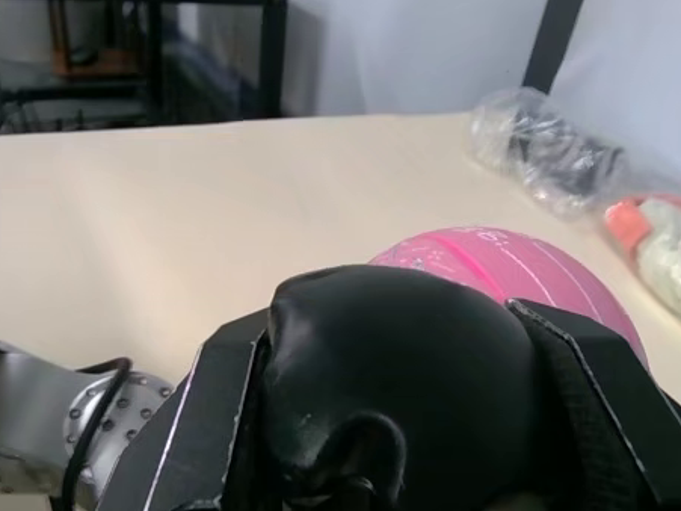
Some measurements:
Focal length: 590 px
I wonder if the point at x=576, y=377 is further away from the camera than the point at x=123, y=272.
no
For this image, determine the depth of the rounded black handle at x=391, y=404. Answer in centimeters. Leave out the unit.
6.4
How long would a straight line from the point at x=248, y=348 to the rounded black handle at x=391, y=404 be (centimeters)? Leave out the unit.
2.1
